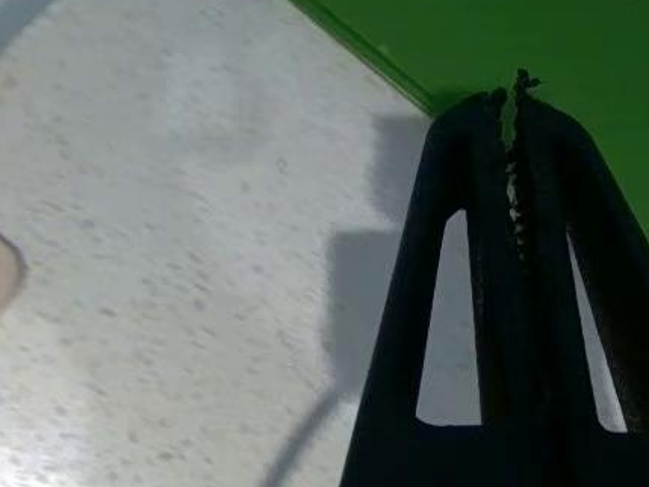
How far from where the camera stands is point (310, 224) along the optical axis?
1.369ft

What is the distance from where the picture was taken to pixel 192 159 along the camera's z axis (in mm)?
416

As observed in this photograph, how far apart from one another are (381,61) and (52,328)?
0.583 feet

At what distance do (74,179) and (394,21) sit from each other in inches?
6.10

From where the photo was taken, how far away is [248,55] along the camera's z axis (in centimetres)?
42.6

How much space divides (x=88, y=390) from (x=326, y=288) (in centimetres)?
10.2

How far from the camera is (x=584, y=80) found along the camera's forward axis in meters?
0.437

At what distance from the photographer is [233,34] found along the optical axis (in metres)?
0.427

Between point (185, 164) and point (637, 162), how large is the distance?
0.659 feet

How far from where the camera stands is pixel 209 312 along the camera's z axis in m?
0.407

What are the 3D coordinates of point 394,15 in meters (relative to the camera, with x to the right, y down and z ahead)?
(0.033, -0.104, 0.436)

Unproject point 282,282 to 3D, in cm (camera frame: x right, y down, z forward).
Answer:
(-1.6, 1.5, 41.2)

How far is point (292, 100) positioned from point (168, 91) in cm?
5.3

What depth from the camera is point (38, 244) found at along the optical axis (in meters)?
0.404

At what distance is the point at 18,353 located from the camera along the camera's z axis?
1.303ft

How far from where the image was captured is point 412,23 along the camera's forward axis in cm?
43.6

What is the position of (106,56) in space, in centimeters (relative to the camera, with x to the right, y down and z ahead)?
(-9.1, -8.0, 41.8)
